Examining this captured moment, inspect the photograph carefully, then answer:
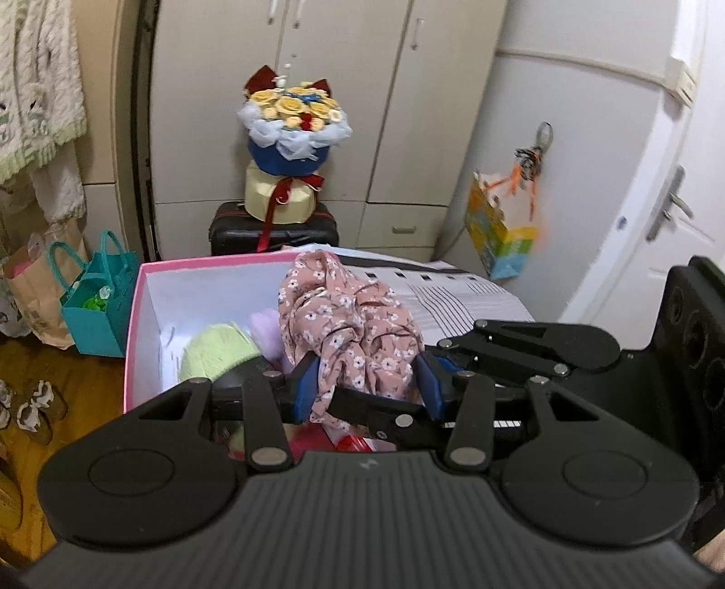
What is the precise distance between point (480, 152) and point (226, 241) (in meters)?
0.890

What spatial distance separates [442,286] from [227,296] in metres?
0.368

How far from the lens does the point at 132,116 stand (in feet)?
1.763

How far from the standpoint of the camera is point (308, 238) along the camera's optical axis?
0.879 metres

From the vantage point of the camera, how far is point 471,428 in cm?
6.9

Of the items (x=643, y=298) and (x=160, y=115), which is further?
(x=643, y=298)

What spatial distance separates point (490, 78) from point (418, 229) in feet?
2.148

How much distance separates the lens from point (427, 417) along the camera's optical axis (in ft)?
0.397

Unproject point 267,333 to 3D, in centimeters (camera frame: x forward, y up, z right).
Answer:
(27.9, -4.6, -8.4)

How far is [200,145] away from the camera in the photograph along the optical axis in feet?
2.711

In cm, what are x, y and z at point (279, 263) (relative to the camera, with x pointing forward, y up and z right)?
(33.9, 1.7, -8.8)

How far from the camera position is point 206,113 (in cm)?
77.7

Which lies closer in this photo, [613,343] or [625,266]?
[613,343]

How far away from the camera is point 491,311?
0.536m

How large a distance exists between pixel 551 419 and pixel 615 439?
0.018m

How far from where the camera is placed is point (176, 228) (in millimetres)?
949

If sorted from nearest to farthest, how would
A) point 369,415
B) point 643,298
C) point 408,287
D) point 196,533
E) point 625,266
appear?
point 196,533 < point 369,415 < point 408,287 < point 625,266 < point 643,298

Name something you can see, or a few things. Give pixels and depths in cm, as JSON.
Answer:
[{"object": "striped bed", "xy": [467, 299], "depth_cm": 54.7}, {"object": "flower bouquet", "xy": [290, 136], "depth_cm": 64.9}, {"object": "lilac plush", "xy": [268, 326], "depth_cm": 28.3}, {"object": "green yarn ball", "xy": [218, 349], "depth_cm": 24.7}, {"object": "bunched pink floral cloth", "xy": [349, 326], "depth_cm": 14.8}, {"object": "open pink box", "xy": [136, 317], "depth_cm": 23.8}]
